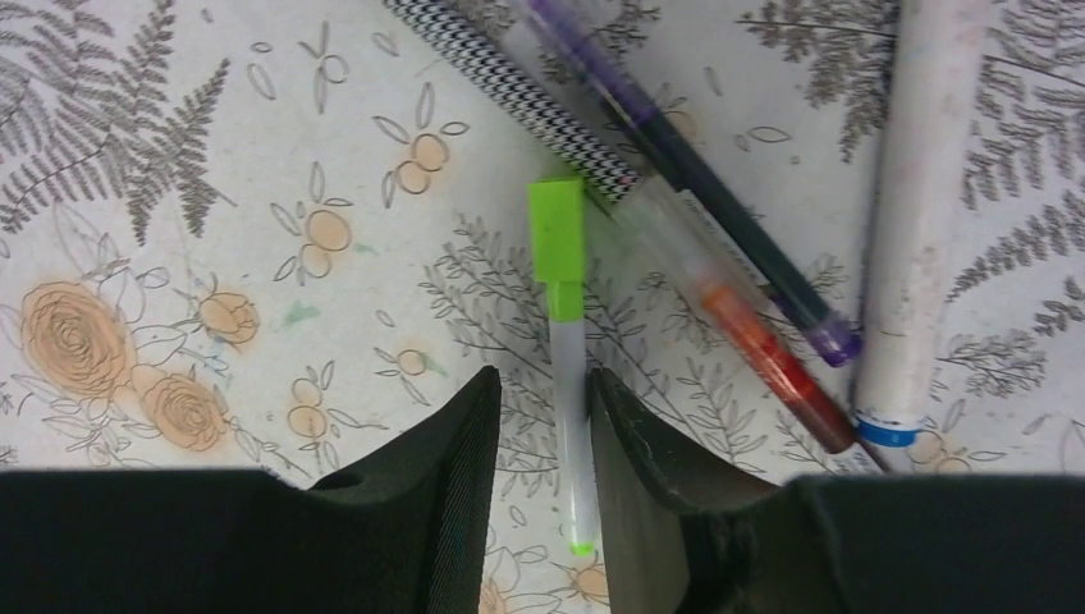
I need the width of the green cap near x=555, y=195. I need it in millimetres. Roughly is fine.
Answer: 12 millimetres or so.
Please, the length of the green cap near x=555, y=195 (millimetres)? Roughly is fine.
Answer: My estimate is 35 millimetres.
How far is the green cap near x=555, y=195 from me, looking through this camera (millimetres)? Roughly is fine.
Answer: It's about 129 millimetres away.
